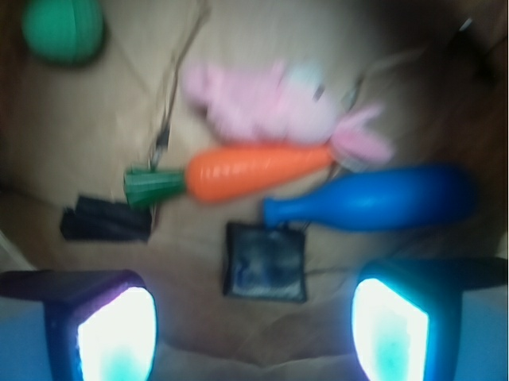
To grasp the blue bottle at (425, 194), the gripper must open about 30 mm.
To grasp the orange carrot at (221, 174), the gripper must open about 23 mm.
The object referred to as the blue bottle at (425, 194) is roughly 111 mm long.
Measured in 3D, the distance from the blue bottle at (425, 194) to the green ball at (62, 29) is 192 mm.
